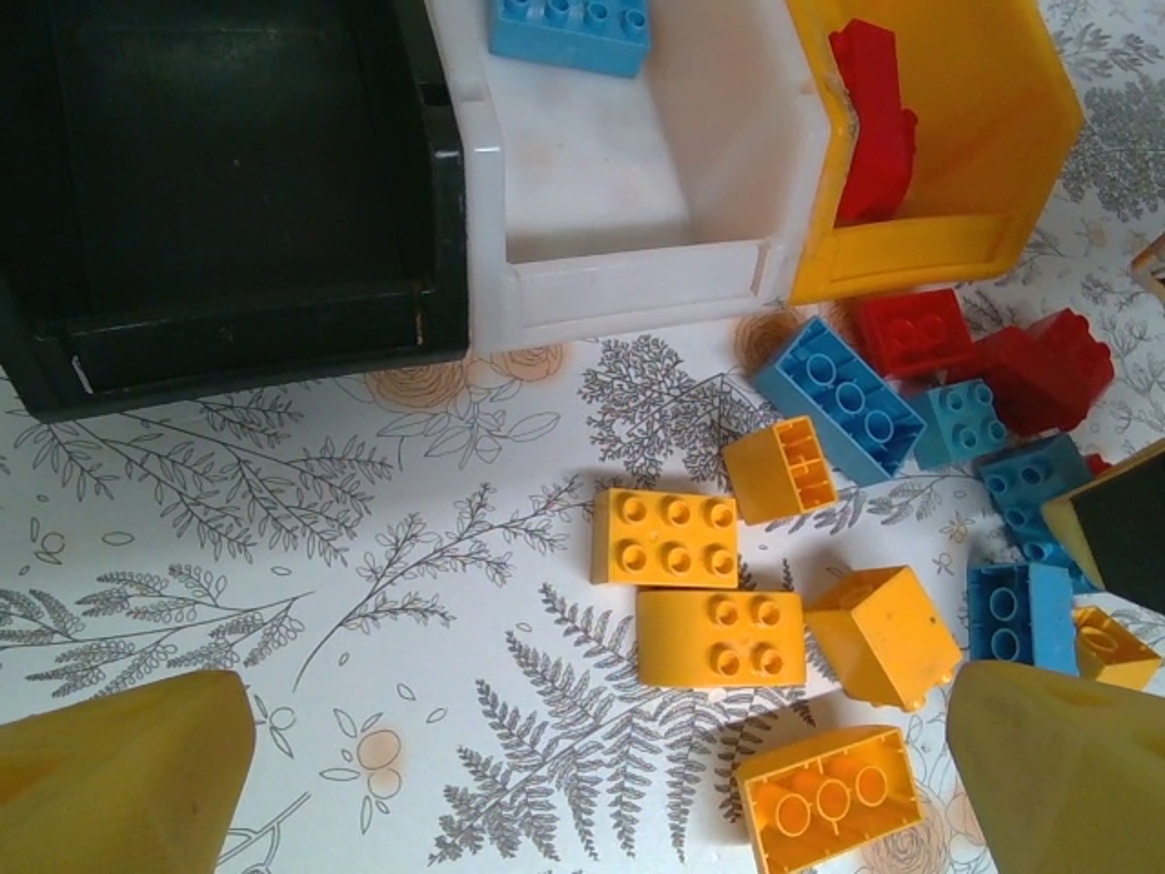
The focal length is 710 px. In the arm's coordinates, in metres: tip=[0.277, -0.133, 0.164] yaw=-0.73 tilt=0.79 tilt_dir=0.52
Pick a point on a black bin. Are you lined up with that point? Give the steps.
Black bin: pixel (221, 182)
Spot straight below the gripper: (460, 670)
Offset right in the picture ≈ -0.090 m
Offset up in the picture ≈ 0.161 m
Picture right, in the arm's axes = (cos(yaw), sin(yaw)) = (cos(-0.73), sin(-0.73)) = (0.745, -0.667)
Picture up, in the arm's axes = (-sin(yaw), cos(yaw)) = (0.667, 0.745)
Move = offset right × picture right + offset up × picture up = -0.090 × (0.745, -0.667) + 0.161 × (0.667, 0.745) = (0.040, 0.180) m
Target = tip + move = (0.277, -0.133) + (0.040, 0.180) = (0.317, 0.047) m
Distance to move = √(0.040² + 0.180²) = 0.184 m
Lined up (within 0.02 m)? 0.184 ≥ 0.02, so no
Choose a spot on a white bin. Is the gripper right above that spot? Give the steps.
White bin: pixel (619, 294)
Spot straight below the gripper: (460, 670)
Offset right in the picture ≈ 0.043 m
Offset up in the picture ≈ 0.120 m
Picture right, in the arm's axes = (cos(yaw), sin(yaw)) = (cos(-0.73), sin(-0.73)) = (0.745, -0.667)
Picture up, in the arm's axes = (-sin(yaw), cos(yaw)) = (0.667, 0.745)
Move = offset right × picture right + offset up × picture up = 0.043 × (0.745, -0.667) + 0.120 × (0.667, 0.745) = (0.112, 0.061) m
Target = tip + move = (0.277, -0.133) + (0.112, 0.061) = (0.389, -0.072) m
Distance to move = √(0.112² + 0.061²) = 0.128 m
Lined up (within 0.02 m)? 0.128 ≥ 0.02, so no
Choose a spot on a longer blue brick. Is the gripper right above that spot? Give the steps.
Longer blue brick: pixel (838, 399)
Spot straight below the gripper: (460, 670)
Offset right in the picture ≈ 0.137 m
Offset up in the picture ≈ 0.097 m
Picture right, in the arm's axes = (cos(yaw), sin(yaw)) = (cos(-0.73), sin(-0.73)) = (0.745, -0.667)
Picture up, in the arm's axes = (-sin(yaw), cos(yaw)) = (0.667, 0.745)
Move = offset right × picture right + offset up × picture up = 0.137 × (0.745, -0.667) + 0.097 × (0.667, 0.745) = (0.167, -0.019) m
Target = tip + move = (0.277, -0.133) + (0.167, -0.019) = (0.444, -0.152) m
Distance to move = √(0.167² + (-0.019)²) = 0.168 m
Lined up (within 0.02 m)? 0.168 ≥ 0.02, so no
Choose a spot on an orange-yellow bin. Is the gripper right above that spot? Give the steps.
Orange-yellow bin: pixel (911, 255)
Spot straight below the gripper: (460, 670)
Offset right in the picture ≈ 0.166 m
Offset up in the picture ≈ 0.154 m
Picture right, in the arm's axes = (cos(yaw), sin(yaw)) = (cos(-0.73), sin(-0.73)) = (0.745, -0.667)
Picture up, in the arm's axes = (-sin(yaw), cos(yaw)) = (0.667, 0.745)
Move = offset right × picture right + offset up × picture up = 0.166 × (0.745, -0.667) + 0.154 × (0.667, 0.745) = (0.226, 0.004) m
Target = tip + move = (0.277, -0.133) + (0.226, 0.004) = (0.503, -0.129) m
Distance to move = √(0.226² + 0.004²) = 0.226 m
Lined up (within 0.02 m)? 0.226 ≥ 0.02, so no
